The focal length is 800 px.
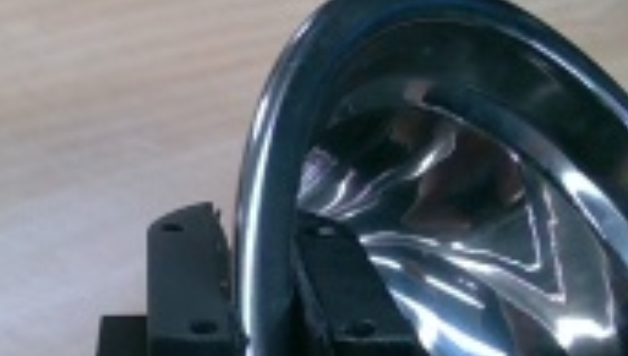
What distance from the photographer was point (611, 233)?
17.9cm

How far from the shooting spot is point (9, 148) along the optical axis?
0.171m

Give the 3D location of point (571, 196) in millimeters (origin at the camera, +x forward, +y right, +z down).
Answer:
(179, 53, 4)

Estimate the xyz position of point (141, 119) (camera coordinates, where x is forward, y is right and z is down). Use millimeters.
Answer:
(199, -44, -15)

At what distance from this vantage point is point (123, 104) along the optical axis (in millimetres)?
198

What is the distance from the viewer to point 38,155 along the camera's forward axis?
6.86 inches

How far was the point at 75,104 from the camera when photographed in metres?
0.189

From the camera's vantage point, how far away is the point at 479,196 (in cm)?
17.6

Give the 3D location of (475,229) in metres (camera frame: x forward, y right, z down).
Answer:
(0.176, 0.033, 0.011)

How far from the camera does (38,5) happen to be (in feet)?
0.658

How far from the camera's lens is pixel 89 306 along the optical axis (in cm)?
16.1

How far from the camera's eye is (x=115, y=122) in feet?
0.633
